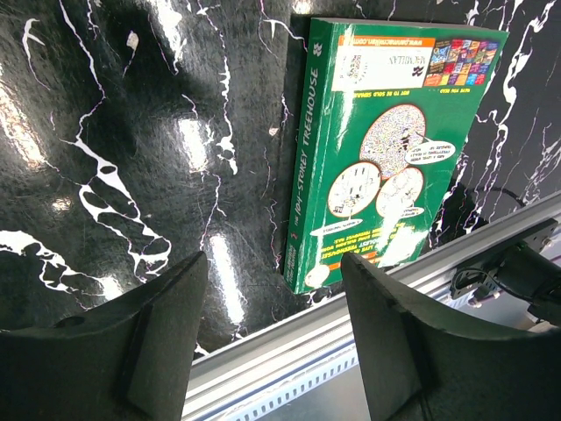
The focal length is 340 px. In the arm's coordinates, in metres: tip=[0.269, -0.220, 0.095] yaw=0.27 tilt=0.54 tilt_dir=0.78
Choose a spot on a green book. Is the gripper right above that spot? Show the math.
Green book: pixel (394, 89)
Going straight down, the gripper lands at: (214, 173)
Offset right in the picture: about 0.109 m
Offset up in the picture: about 0.046 m
Picture right, in the arm's axes = (cos(yaw), sin(yaw)) = (cos(0.27), sin(0.27)) = (0.964, 0.267)
Picture up, in the arm's axes = (-sin(yaw), cos(yaw)) = (-0.267, 0.964)
Move = offset right * picture right + offset up * picture up = 0.109 * (0.964, 0.267) + 0.046 * (-0.267, 0.964) = (0.093, 0.073) m
New position = tip + move = (0.269, -0.220) + (0.093, 0.073) = (0.362, -0.147) m
Length of the move = sqrt(0.093^2 + 0.073^2) = 0.118 m
Lined up (within 0.02 m)? 0.118 >= 0.02, so no
